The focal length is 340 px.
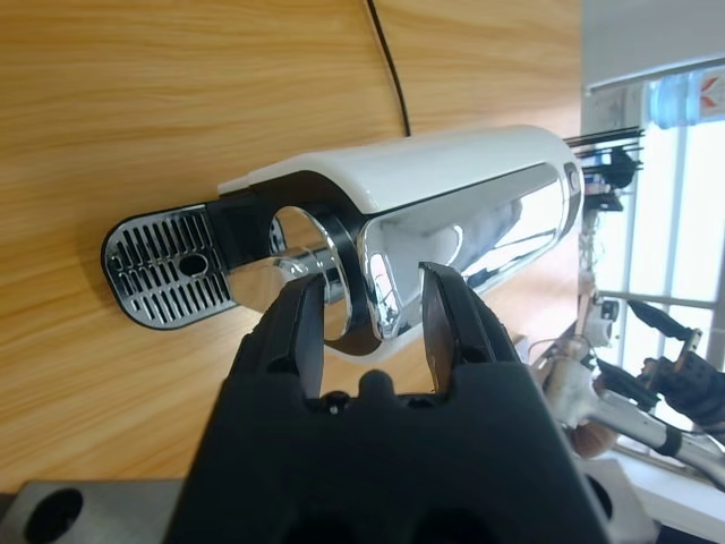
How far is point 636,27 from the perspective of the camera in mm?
1343

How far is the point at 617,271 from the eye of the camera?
5.970 feet

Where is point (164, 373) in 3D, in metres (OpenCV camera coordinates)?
(-0.168, 0.065, 0.275)

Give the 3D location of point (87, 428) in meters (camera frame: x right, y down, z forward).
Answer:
(-0.208, 0.100, 0.245)

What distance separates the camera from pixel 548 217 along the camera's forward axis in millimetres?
206

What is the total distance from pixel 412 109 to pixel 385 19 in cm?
9.5

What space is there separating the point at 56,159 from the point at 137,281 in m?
0.09

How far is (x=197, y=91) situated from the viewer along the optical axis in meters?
0.26

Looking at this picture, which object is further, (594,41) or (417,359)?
(594,41)

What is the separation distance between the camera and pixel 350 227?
0.467 feet

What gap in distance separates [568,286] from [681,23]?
133.5 centimetres

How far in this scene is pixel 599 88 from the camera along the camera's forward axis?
1.50 metres

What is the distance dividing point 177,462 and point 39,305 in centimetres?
16.6

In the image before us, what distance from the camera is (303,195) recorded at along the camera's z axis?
157mm

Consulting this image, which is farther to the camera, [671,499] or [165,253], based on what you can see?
[671,499]

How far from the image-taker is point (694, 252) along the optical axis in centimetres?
157.9

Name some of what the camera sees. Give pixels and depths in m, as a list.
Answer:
- chrome lid (453, 245): 0.154 m

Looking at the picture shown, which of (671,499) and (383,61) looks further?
(671,499)
